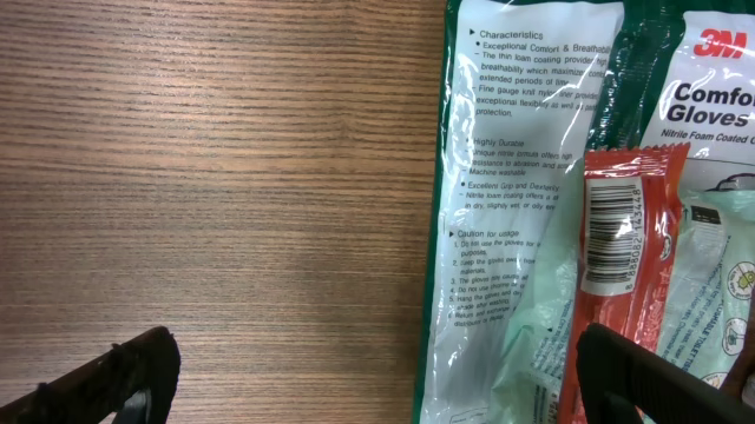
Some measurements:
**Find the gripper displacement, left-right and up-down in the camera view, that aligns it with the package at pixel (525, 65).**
right 48 millimetres, then up 61 millimetres

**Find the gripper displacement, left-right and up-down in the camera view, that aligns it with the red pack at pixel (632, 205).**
right 67 millimetres, then up 31 millimetres

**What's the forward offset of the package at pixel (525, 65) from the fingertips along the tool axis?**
62 millimetres

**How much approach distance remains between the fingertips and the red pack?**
19 millimetres

